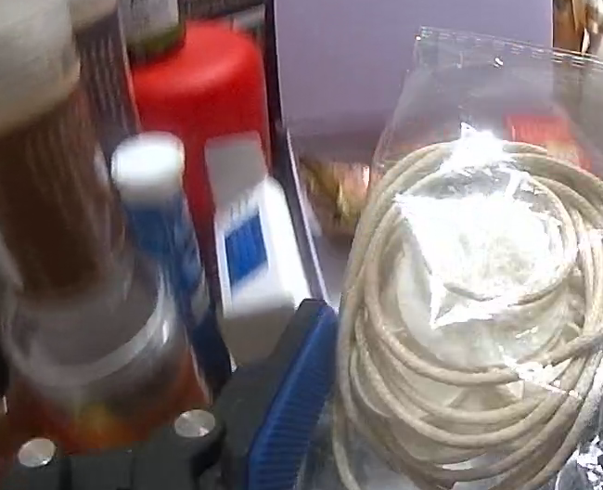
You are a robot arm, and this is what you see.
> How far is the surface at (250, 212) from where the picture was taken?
30.8 cm.
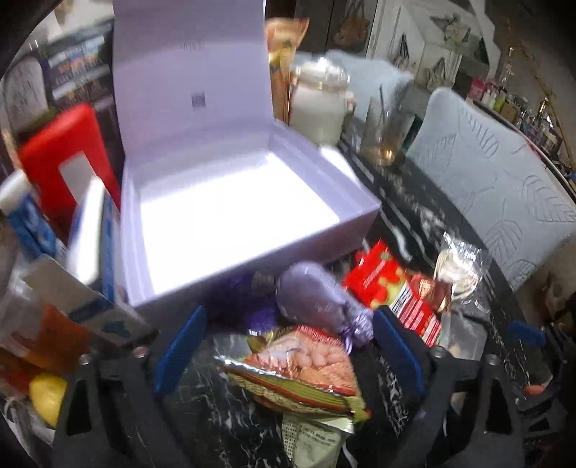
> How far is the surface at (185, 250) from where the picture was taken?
20.5 cm.
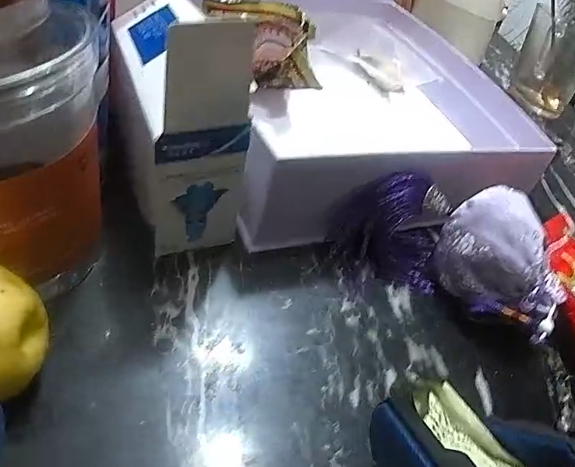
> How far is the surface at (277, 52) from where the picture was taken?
31.2 cm.
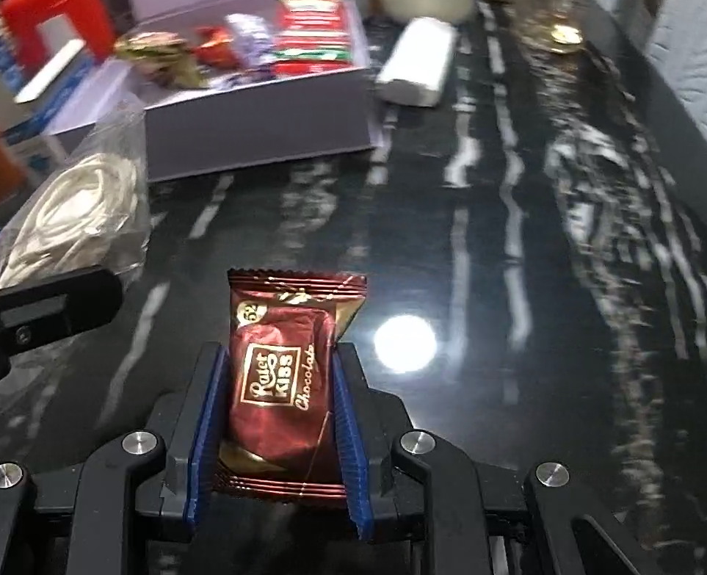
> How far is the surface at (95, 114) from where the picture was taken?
30.3 cm.
